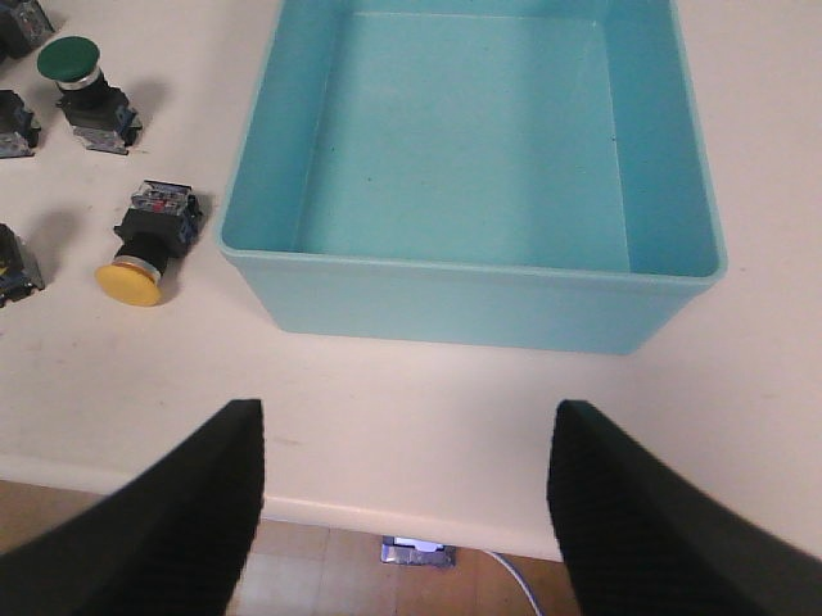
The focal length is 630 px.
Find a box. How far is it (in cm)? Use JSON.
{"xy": [475, 172], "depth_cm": 44.3}
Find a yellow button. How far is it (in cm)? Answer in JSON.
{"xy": [123, 282], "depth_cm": 37.9}
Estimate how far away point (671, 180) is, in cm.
35.0
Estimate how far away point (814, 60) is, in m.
0.50
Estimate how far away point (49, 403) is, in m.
0.36
